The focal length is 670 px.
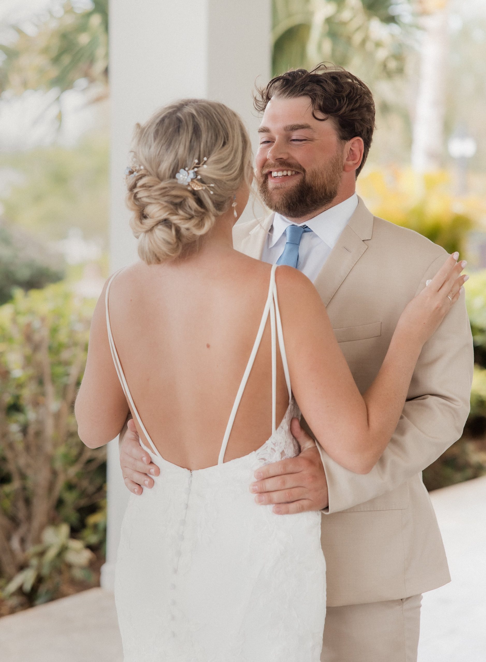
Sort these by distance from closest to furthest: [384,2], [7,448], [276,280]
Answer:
1. [276,280]
2. [7,448]
3. [384,2]

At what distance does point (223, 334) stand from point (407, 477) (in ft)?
2.02

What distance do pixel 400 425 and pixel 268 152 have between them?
0.80 meters

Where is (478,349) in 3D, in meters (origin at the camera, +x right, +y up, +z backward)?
(2.19, -0.17, -6.24)

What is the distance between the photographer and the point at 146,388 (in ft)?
4.49

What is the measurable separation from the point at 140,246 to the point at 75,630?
2.50 meters

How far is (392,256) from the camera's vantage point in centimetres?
169

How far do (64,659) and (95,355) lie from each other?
81.2 inches

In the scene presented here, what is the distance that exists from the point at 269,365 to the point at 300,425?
0.36m

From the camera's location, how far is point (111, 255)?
323 cm

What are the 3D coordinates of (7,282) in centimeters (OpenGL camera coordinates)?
(-244, 51, -695)

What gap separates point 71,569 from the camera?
3775mm

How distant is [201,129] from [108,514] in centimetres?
258

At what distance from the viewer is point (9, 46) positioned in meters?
5.88

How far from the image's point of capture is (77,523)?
4059 mm

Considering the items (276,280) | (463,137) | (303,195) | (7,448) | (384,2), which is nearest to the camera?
(276,280)

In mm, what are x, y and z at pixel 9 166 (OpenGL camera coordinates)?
(-2941, 2070, -8430)

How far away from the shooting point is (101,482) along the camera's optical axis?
13.4ft

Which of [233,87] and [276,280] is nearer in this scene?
[276,280]

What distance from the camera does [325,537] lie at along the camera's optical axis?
5.41ft

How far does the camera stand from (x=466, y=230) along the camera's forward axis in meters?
5.90

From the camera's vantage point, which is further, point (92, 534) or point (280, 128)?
point (92, 534)

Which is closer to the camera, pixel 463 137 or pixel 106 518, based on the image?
pixel 106 518
